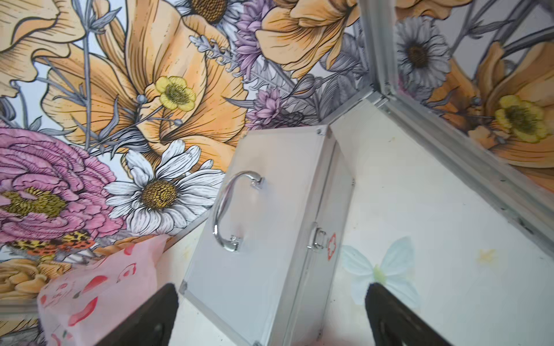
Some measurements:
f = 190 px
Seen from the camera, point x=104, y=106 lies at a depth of 0.315 meters.
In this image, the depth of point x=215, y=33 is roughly 0.293 meters.
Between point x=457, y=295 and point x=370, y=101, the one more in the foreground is point x=457, y=295.
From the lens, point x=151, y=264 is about 0.487 meters away.
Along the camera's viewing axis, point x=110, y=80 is 0.294 meters out.
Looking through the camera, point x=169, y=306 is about 0.084 meters away.
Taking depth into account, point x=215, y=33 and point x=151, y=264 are 0.497 meters apart.
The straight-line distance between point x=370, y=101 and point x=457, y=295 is 0.343 meters.
